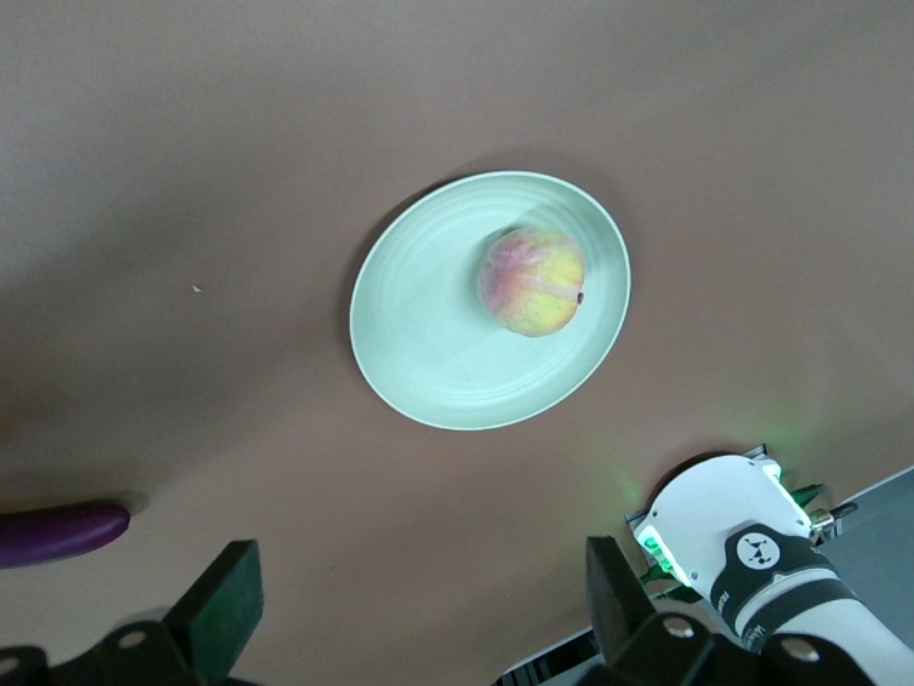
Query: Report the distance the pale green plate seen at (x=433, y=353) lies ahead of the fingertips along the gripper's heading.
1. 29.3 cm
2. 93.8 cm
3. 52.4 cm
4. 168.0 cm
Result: 1
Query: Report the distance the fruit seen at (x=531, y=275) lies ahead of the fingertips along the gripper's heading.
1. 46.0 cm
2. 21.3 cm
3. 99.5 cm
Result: 2
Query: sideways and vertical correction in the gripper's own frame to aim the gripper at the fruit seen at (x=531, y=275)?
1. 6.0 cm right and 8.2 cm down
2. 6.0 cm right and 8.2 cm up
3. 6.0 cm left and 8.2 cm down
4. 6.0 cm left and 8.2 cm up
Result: 2
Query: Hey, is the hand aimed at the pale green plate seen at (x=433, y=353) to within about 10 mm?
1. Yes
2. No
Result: 2
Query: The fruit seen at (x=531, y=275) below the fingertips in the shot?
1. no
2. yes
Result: 1
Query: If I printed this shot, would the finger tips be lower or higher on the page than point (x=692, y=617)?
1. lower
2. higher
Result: 2
